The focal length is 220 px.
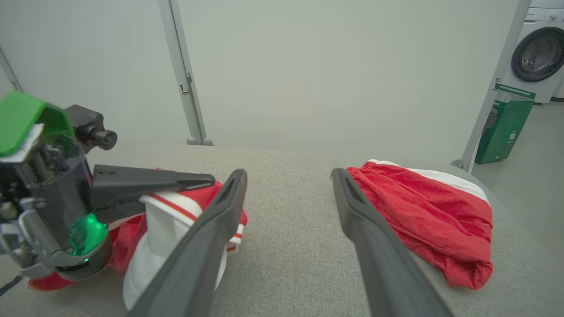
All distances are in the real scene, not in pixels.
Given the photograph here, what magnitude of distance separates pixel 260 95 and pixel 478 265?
67.0cm

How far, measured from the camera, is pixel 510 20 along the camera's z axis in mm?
468

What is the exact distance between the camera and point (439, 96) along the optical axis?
0.59 metres

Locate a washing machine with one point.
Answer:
(539, 52)

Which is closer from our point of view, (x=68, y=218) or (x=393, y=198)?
(x=68, y=218)

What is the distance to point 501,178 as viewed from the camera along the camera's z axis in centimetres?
106.3

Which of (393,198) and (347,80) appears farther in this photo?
(347,80)

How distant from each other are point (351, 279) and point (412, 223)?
9.0 centimetres

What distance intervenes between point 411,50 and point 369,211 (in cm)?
63.6

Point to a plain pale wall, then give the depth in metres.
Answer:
(308, 66), 0.646 metres

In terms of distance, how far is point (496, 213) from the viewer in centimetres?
30.9

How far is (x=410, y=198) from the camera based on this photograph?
0.887 feet

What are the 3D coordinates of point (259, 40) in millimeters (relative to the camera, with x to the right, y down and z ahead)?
(-68, -351, 647)

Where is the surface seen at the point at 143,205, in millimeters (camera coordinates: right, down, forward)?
(-101, 35, 157)

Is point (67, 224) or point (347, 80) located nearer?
point (67, 224)

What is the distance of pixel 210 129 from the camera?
0.85 m

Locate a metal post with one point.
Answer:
[183,75]

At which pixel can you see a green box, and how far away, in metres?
(502, 125), 1.019 metres

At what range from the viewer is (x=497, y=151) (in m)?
1.11

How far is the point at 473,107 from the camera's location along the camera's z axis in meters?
0.58

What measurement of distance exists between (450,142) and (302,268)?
658mm
